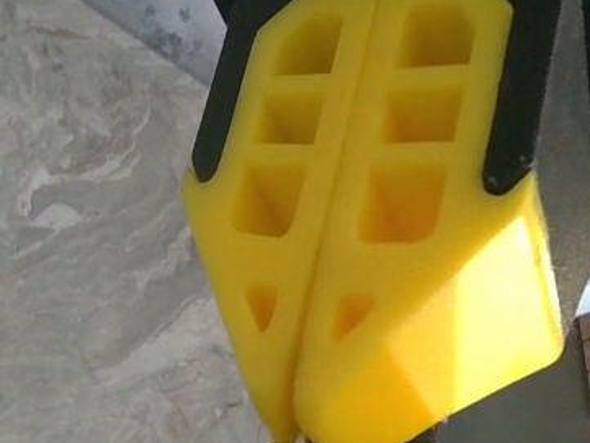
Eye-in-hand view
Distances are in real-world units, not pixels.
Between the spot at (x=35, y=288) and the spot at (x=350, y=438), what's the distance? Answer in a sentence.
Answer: I'd say 38.1 centimeters.
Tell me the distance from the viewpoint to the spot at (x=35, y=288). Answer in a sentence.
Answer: It's about 41.8 centimeters away.
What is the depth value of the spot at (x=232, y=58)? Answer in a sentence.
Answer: I'd say 10.0 centimeters.
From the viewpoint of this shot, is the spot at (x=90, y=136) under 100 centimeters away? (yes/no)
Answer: Yes
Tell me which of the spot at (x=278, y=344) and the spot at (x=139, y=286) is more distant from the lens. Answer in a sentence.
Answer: The spot at (x=139, y=286) is farther.
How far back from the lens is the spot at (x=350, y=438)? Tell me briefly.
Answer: Maybe 7.6 centimeters.
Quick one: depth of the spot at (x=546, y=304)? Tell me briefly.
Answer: About 7.6 centimeters.
